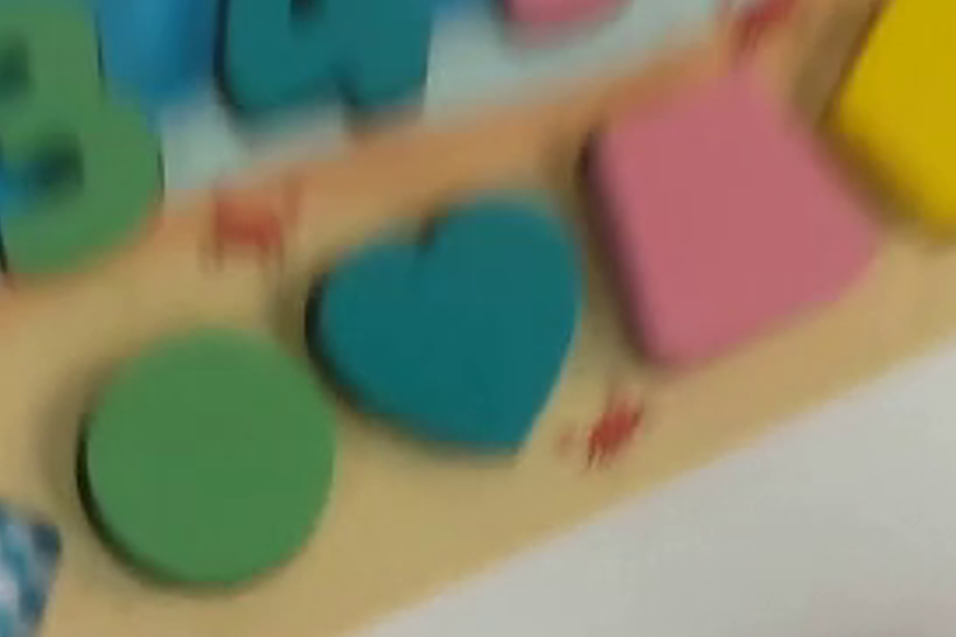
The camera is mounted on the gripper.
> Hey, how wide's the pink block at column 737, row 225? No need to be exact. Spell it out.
Three centimetres.
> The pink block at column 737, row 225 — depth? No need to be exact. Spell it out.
Twenty-nine centimetres.
